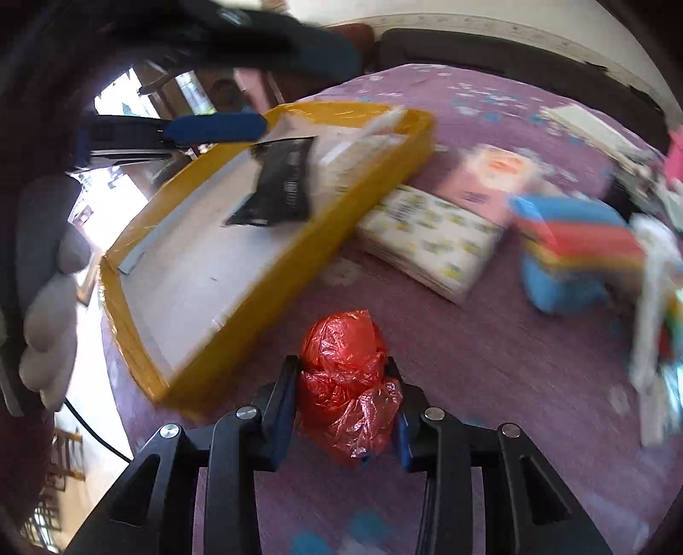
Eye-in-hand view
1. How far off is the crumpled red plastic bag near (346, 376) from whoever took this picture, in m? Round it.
I'd estimate 0.09 m.
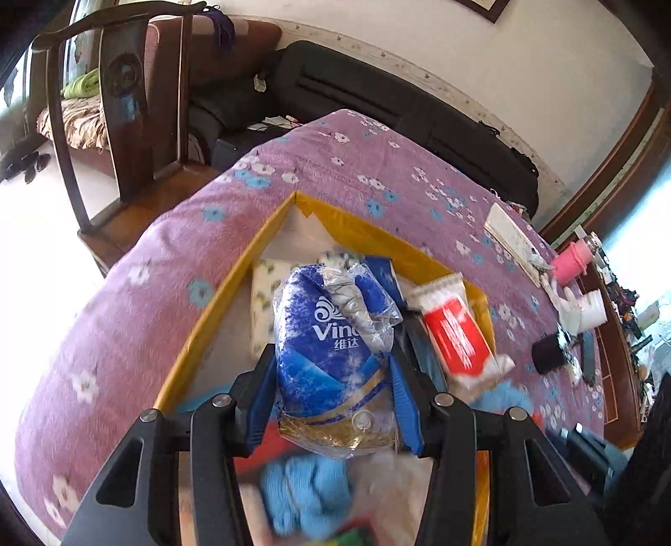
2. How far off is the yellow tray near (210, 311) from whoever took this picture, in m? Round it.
I'd estimate 0.13 m.
